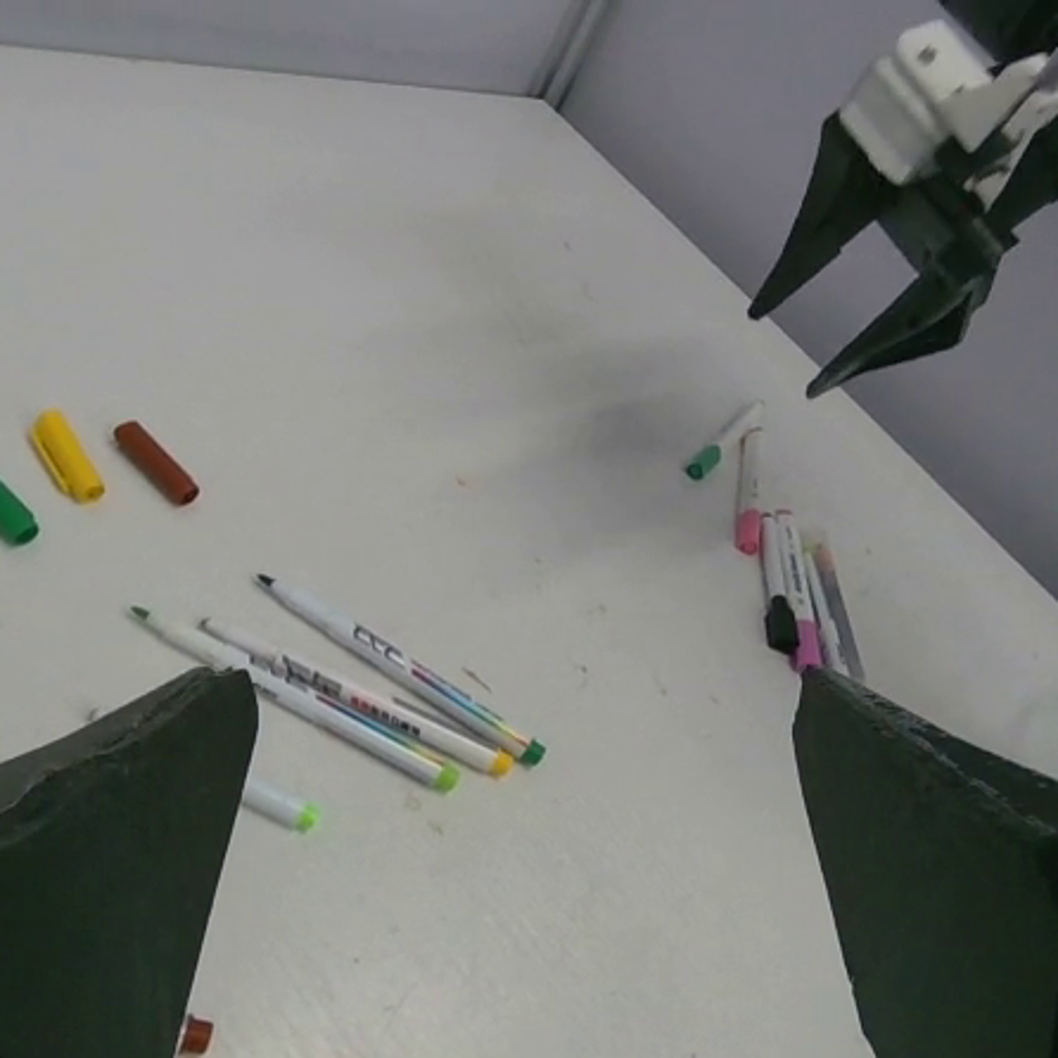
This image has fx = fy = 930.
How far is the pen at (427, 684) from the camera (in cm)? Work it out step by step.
True size: about 13.4 cm
Opposite edges: (260, 574), (539, 759)
Size in pixels = sqrt((539 - 260)^2 + (759 - 574)^2) = 335 px
Distance = focal length * true size / size in pixels = 930 * 13.4 / 335 = 37.2 cm
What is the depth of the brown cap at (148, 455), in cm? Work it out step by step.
True size: about 4.5 cm
Opposite edges: (119, 426), (193, 500)
Size in pixels = sqrt((193 - 119)^2 + (500 - 426)^2) = 105 px
Distance = focal length * true size / size in pixels = 930 * 4.5 / 105 = 39.9 cm
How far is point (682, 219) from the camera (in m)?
0.821
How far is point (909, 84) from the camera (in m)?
0.335
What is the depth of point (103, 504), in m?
0.365
